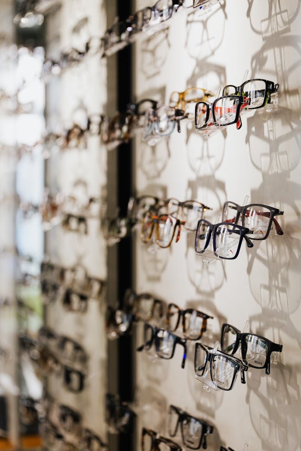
(1) How far does the camera sit from the black eyeglass frame at <243, 217> (cm)?
Solution: ~160 cm
